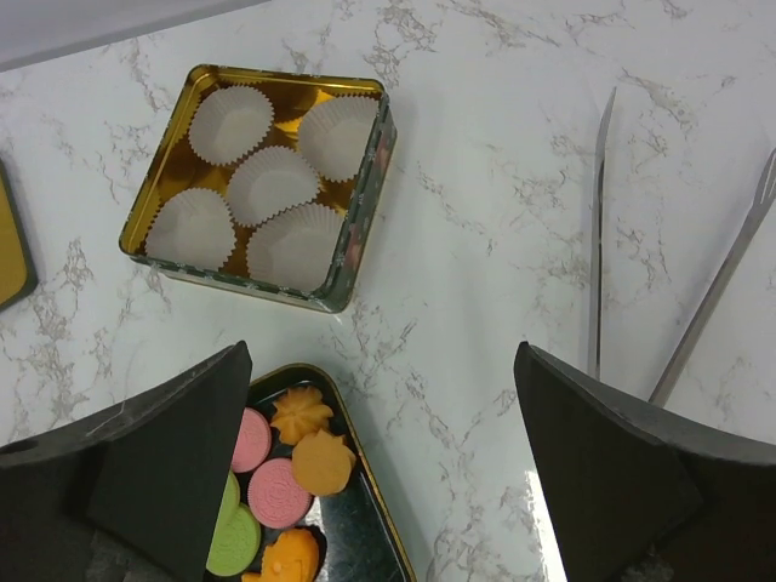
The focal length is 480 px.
For the quickest grab of the tray located at (176, 170), should the gripper parked at the left or right edge of the picture be used?
A. left B. right

A. left

To get the tray located at (176, 170) more centred, should the arm rotate the camera a bit right?
A. no B. yes

A. no

